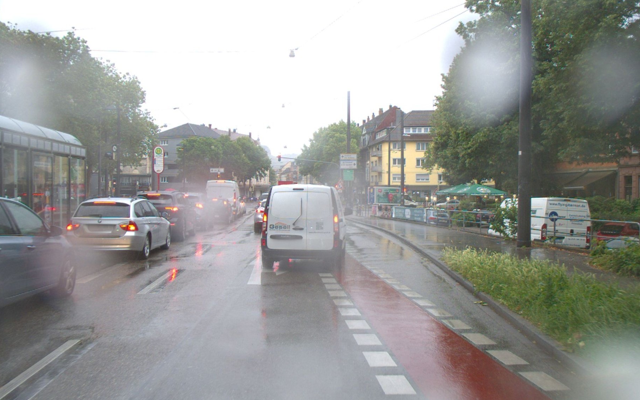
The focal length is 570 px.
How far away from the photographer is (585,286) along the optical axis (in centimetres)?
688

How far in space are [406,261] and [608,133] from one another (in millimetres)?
14741

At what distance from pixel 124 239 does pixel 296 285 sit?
13.8 ft

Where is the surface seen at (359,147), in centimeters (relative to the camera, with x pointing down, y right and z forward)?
(-510, 411, 5823)

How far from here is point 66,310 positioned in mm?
12503

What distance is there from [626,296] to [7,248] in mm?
6735

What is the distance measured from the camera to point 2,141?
12441mm

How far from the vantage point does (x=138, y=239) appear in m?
13.0

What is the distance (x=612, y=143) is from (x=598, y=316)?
87.2 ft

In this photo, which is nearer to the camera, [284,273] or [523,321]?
[523,321]

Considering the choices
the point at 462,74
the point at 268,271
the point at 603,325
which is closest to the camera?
the point at 603,325

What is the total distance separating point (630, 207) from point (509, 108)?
16467 mm

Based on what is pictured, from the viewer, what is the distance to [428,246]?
17.3m

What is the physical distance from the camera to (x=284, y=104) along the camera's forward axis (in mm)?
57969

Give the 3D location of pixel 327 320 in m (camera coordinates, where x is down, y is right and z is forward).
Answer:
(2.30, 0.15, 11.37)

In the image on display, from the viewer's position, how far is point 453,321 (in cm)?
730

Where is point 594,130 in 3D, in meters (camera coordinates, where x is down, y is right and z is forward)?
(-3.00, 12.37, 25.45)

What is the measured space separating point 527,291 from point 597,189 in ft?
161

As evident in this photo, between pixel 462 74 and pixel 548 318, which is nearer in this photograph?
pixel 548 318

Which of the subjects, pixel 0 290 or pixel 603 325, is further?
pixel 0 290

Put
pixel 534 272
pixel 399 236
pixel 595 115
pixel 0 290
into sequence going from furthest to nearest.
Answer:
1. pixel 595 115
2. pixel 399 236
3. pixel 534 272
4. pixel 0 290

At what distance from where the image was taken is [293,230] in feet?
38.0

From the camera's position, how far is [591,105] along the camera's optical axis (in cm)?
2405
